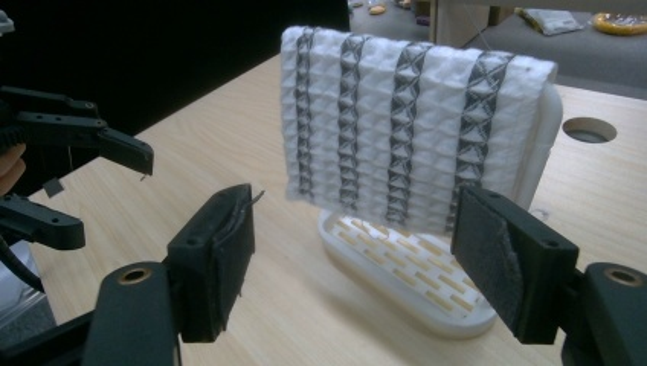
(1) Find the depth of the surface at x=501, y=279.
Solution: about 77 millimetres
(2) Find the depth of the surface at x=80, y=255.
Solution: about 370 millimetres
(3) Find the depth of the cloth located at x=412, y=121.
Solution: about 158 millimetres
(4) Find the depth of the surface at x=244, y=157.
Solution: about 447 millimetres
